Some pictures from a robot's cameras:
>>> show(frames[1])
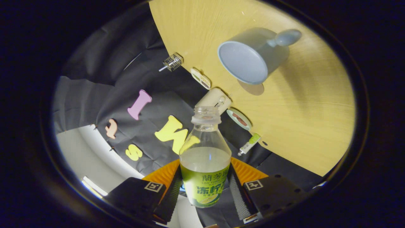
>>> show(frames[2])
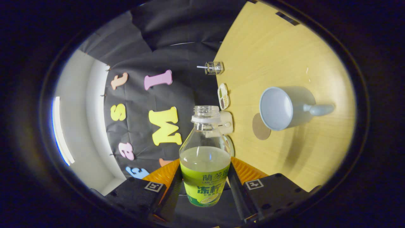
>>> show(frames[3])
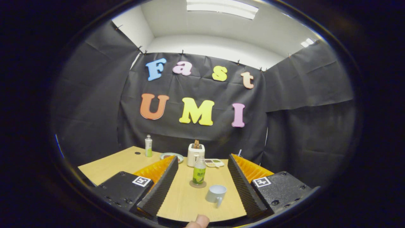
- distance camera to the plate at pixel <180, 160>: 29 inches.
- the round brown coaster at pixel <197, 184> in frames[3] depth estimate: 17 inches.
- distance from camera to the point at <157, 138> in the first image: 31 inches.
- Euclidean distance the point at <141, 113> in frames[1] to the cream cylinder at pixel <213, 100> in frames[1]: 26 inches.
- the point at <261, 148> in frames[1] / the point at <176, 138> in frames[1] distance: 32 inches.
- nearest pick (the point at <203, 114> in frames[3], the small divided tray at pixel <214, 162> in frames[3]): The small divided tray at pixel <214, 162> in frames[3].
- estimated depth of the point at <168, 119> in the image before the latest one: 32 inches.
